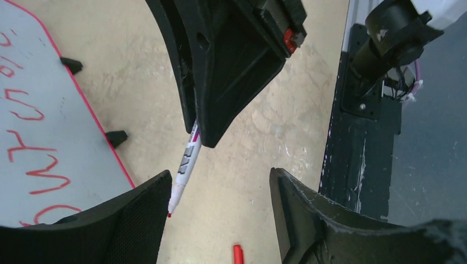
Operator: Am I, at my fingertips, closer than 6 inches to the whiteboard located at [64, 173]? True or false?
Robot: false
Operator: How far forward is the marker located at [193, 146], measured from the fingertips along where the gripper points?
Robot: 1.0 inches
Operator: how far left or right do the fingers have to go to be in line with the marker located at [193, 146]
Robot: left 0.9 inches
